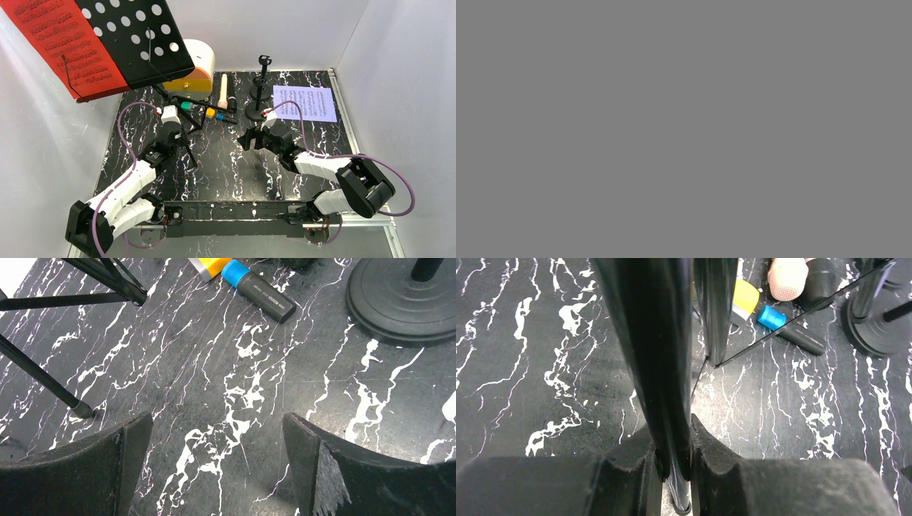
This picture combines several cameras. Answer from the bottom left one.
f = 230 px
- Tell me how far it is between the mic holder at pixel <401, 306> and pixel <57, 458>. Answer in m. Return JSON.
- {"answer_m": 0.25}
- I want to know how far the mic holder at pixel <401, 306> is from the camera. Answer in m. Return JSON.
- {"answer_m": 0.20}
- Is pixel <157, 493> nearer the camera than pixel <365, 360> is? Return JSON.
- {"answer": false}
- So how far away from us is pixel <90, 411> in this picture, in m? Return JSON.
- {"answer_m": 0.32}
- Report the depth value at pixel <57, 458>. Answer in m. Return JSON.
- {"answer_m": 0.07}
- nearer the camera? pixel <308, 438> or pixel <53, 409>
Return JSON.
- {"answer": "pixel <308, 438>"}
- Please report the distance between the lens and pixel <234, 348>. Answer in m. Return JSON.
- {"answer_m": 0.27}
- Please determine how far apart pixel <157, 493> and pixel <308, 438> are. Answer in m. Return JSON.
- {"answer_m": 0.20}
